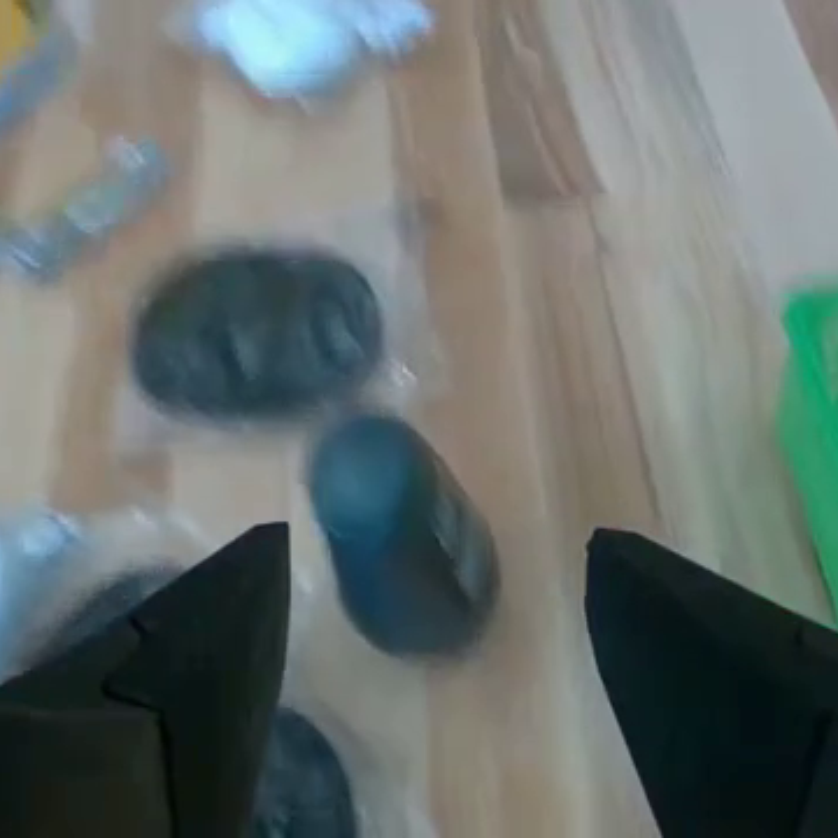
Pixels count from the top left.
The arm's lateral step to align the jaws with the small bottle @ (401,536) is four millimetres to the left.
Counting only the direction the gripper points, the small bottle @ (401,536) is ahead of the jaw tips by thirty-five millimetres.
